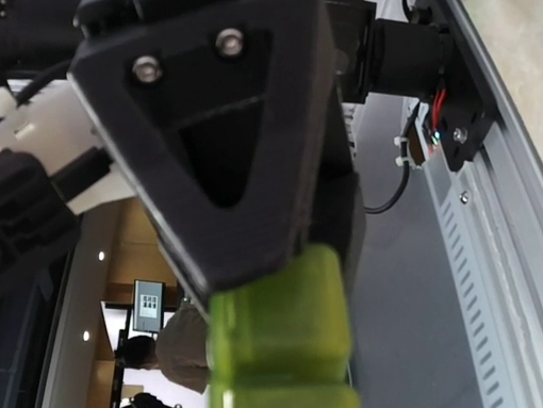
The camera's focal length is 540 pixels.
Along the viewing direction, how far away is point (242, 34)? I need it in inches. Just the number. 4.7
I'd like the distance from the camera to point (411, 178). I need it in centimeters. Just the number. 51.3
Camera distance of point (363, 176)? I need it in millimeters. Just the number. 685
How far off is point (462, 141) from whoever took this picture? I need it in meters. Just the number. 0.387
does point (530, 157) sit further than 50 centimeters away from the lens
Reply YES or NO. NO
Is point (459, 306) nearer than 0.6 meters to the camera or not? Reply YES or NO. YES
